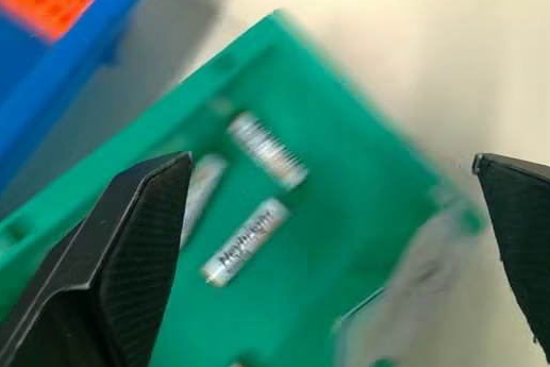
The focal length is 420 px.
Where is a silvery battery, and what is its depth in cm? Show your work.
Pixel: (267, 218)
Endpoints: (209, 281), (280, 204)
Apparent size = sqrt((280 - 209)**2 + (281 - 204)**2) = 105 px
True size ~ 5.1 cm
Distance = focal length * true size / apparent size = 420 * 5.1 / 105 = 20.4 cm
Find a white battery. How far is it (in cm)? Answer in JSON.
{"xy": [207, 171], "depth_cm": 21.2}
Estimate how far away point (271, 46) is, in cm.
18.0
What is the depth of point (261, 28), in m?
0.174
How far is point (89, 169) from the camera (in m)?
0.138
